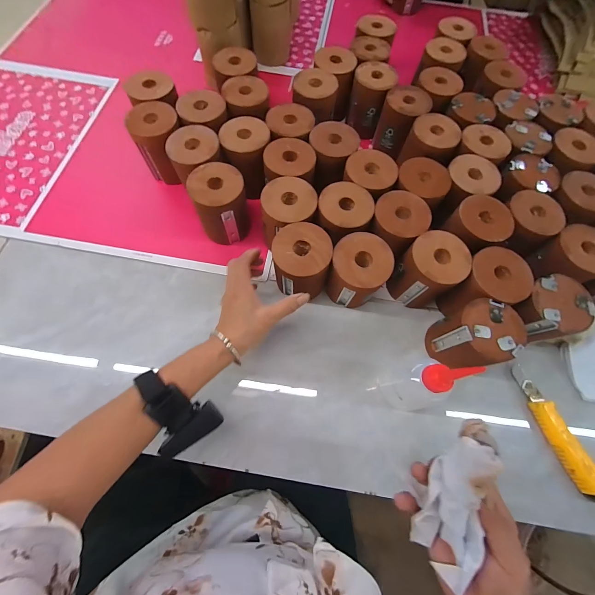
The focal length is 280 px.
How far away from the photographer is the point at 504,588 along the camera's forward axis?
0.216 m

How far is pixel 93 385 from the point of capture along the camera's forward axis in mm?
394

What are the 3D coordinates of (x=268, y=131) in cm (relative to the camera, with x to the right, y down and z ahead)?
(-4.6, -26.1, 44.6)

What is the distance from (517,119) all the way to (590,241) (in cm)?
24.8

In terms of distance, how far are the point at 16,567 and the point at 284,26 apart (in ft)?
2.911

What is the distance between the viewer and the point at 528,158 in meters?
0.454

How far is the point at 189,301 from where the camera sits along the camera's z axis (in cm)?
44.8

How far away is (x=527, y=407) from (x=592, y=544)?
0.880 metres

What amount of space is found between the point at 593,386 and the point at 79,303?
0.776m

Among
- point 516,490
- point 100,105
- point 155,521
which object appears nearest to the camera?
point 516,490

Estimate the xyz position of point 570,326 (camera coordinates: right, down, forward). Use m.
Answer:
(0.338, 0.036, 0.351)

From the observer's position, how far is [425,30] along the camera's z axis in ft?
2.511

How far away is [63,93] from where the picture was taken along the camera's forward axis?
611 millimetres

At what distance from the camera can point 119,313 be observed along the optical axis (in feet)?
1.415

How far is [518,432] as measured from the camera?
39.0cm

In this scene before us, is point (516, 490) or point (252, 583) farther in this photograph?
point (516, 490)

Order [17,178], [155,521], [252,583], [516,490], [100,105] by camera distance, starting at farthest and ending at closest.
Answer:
[100,105], [17,178], [155,521], [516,490], [252,583]

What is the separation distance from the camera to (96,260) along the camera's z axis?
46.2 centimetres

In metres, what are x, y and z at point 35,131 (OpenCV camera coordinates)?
(-0.522, -0.331, 0.565)

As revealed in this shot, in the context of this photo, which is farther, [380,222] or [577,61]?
[577,61]

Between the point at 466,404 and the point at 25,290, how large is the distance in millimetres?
679

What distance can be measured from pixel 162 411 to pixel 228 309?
128mm

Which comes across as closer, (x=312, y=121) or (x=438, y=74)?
(x=312, y=121)
